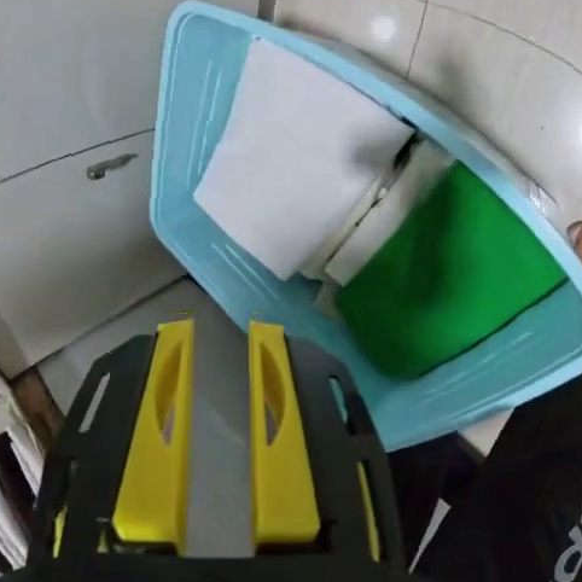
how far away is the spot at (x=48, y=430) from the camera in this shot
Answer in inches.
I'd estimate 17.8 in.
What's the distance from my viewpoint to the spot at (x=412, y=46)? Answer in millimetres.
Maybe 423 mm.
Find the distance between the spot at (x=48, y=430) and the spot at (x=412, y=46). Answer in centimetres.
Looks like 85.1 cm.
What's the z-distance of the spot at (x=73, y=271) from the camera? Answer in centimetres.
49.6 cm from the camera.
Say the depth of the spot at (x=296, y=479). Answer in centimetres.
I'd estimate 6.6 cm.
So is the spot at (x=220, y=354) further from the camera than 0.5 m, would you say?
Yes.
